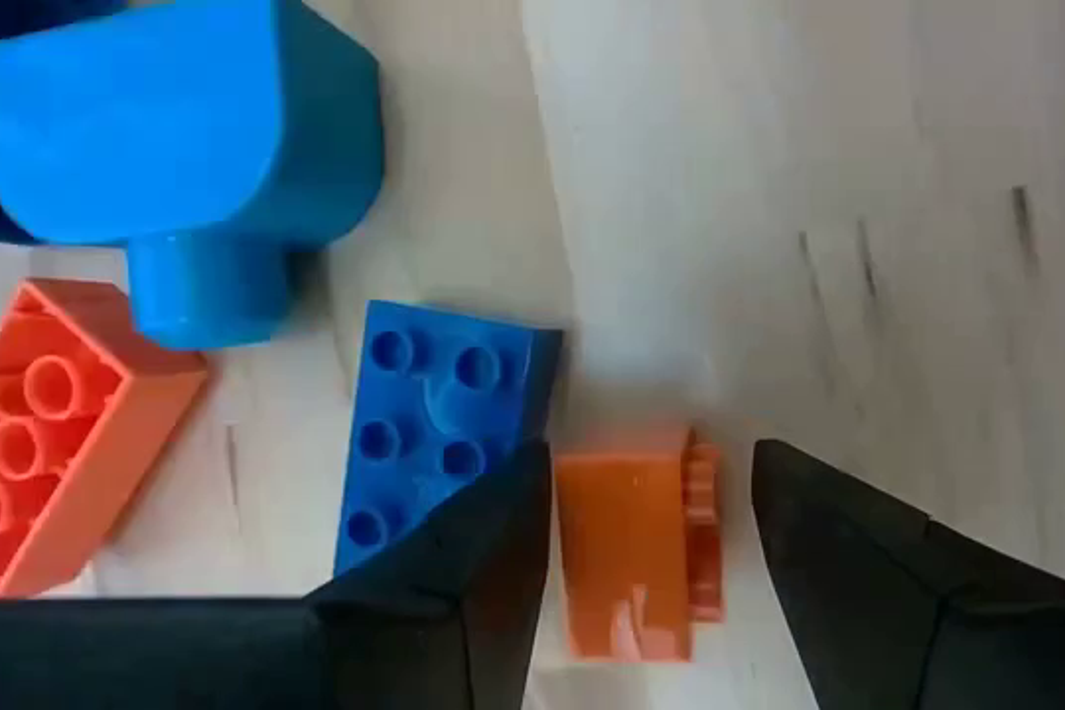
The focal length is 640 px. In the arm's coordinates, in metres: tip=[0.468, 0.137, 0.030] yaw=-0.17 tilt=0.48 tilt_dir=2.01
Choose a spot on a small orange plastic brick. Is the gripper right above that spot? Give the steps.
Small orange plastic brick: pixel (639, 519)
Spot straight below the gripper: (650, 471)
Error right in the picture ≈ 0.001 m
Error up in the picture ≈ -0.005 m
Picture right, in the arm's axes = (cos(yaw), sin(yaw)) = (cos(-0.17), sin(-0.17)) = (0.986, -0.169)
Picture up, in the arm's axes = (-sin(yaw), cos(yaw)) = (0.169, 0.986)
Move = error right * picture right + error up * picture up = 0.001 * (0.986, -0.169) + (-0.005) * (0.169, 0.986) = (0.000, -0.005) m
Goal = tip + move = (0.468, 0.137) + (0.000, -0.005) = (0.468, 0.132) m
Length of the move = sqrt(0.000^2 + (-0.005)^2) = 0.005 m
Lined up (within 0.02 m)? 0.005 < 0.02, so yes
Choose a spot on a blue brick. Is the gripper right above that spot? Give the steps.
Blue brick: pixel (456, 373)
Spot straight below the gripper: (650, 471)
Error right in the picture ≈ -0.031 m
Error up in the picture ≈ 0.017 m
Picture right, in the arm's axes = (cos(yaw), sin(yaw)) = (cos(-0.17), sin(-0.17)) = (0.986, -0.169)
Picture up, in the arm's axes = (-sin(yaw), cos(yaw)) = (0.169, 0.986)
Move = error right * picture right + error up * picture up = -0.031 * (0.986, -0.169) + 0.017 * (0.169, 0.986) = (-0.028, 0.022) m
Goal = tip + move = (0.468, 0.137) + (-0.028, 0.022) = (0.440, 0.159) m
Length of the move = sqrt((-0.028)^2 + 0.022^2) = 0.036 m
Lined up (within 0.02 m)? 0.036 >= 0.02, so no
